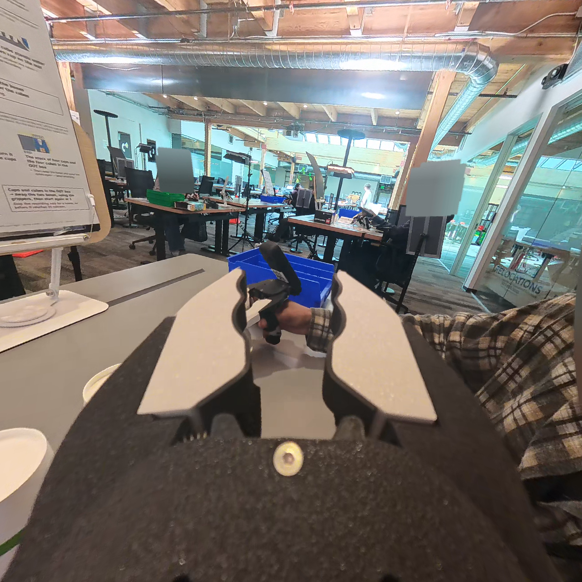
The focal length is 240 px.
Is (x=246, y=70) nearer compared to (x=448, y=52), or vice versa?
(x=448, y=52)

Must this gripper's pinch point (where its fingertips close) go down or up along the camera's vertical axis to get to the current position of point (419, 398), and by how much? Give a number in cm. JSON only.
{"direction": "down", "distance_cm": 3.9}

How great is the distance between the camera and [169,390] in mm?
65

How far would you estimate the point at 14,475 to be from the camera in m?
0.159

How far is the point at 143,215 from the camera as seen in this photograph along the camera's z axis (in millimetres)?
3056

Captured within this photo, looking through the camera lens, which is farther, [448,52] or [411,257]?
[448,52]

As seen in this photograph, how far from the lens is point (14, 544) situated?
0.157 metres

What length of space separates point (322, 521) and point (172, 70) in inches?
249.82

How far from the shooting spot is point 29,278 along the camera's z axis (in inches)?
84.35

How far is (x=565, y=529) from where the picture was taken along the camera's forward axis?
0.202 m

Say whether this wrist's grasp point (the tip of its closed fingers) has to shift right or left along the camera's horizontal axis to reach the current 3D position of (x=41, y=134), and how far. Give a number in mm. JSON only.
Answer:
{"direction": "left", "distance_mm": 432}

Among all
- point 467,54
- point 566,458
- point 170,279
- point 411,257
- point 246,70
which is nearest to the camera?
point 566,458

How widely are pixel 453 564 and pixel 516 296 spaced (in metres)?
3.900

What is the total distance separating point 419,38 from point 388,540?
4414 millimetres

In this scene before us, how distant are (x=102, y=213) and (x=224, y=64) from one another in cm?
459.9

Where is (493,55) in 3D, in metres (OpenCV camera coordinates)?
(2.267, -2.648, 2.740)

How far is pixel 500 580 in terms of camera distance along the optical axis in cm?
3.6

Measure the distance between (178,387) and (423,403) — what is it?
6.6 centimetres

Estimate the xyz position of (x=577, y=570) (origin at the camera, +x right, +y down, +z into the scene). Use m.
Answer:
(0.217, 0.212, 0.184)

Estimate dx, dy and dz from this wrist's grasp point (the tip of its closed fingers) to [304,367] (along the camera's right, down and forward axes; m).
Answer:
(0.028, 0.158, 0.328)

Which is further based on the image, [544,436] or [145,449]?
[544,436]

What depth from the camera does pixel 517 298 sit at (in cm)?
289.2

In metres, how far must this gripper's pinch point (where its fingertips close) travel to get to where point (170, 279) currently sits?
0.711

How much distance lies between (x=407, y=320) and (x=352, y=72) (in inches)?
182.05

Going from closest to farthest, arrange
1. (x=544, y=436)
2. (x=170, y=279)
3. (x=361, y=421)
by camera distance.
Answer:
(x=361, y=421) < (x=544, y=436) < (x=170, y=279)

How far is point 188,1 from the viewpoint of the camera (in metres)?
3.462

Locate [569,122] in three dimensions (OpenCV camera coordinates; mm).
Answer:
(3090, -1872, 2710)
